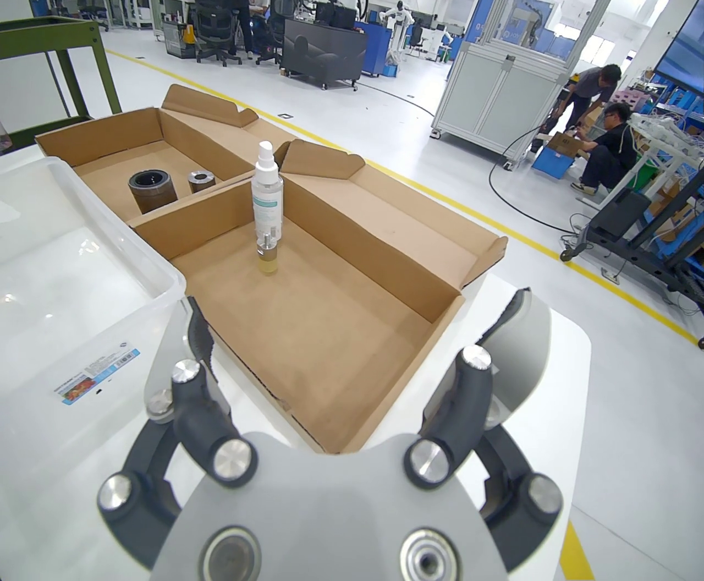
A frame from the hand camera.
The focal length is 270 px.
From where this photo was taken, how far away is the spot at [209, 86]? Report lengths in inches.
Looks like 102.7 inches.
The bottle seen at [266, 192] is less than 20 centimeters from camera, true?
No
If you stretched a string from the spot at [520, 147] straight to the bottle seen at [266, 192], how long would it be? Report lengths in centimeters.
I get 288.8 centimeters.
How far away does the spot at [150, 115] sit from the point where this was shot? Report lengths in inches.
Close to 19.4 inches.
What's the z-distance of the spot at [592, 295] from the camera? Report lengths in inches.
The depth is 55.0 inches.
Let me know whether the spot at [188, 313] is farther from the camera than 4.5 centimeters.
Yes
